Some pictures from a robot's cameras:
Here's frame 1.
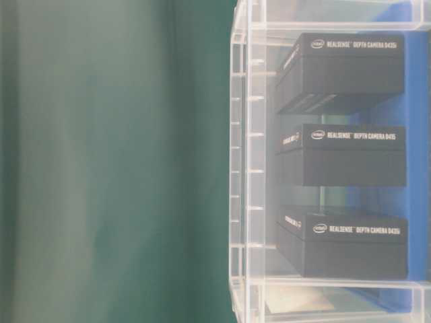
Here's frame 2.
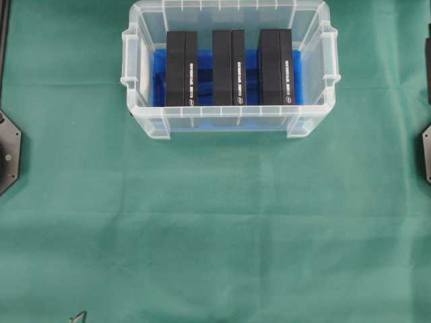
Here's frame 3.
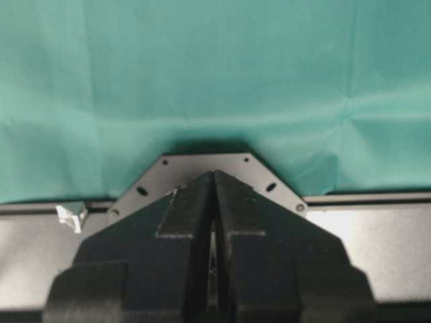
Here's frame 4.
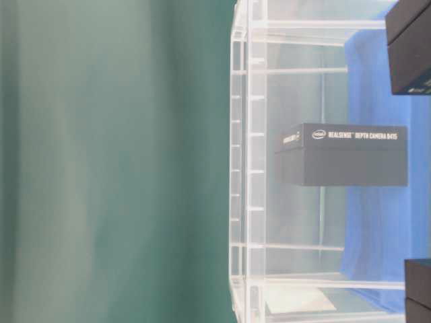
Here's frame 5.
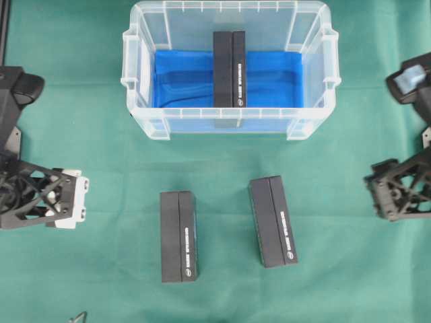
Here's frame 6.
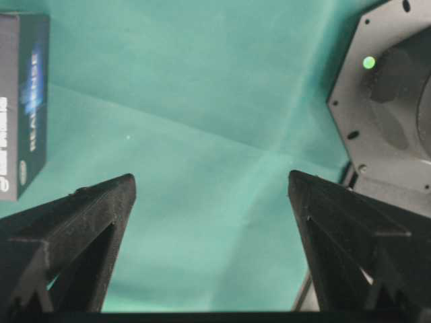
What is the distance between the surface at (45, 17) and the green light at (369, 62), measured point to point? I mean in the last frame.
0.290 m.

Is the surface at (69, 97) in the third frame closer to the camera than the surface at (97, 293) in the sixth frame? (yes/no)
No.

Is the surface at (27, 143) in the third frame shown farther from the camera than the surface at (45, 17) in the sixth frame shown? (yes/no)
Yes.

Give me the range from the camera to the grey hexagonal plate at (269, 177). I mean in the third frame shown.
0.424 m.

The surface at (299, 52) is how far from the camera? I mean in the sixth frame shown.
0.419 m.

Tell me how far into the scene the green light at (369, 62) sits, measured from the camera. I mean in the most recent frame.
0.406 m.

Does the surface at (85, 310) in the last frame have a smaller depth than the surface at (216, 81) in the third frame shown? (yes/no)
Yes.

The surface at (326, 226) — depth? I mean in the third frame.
0.445 m.

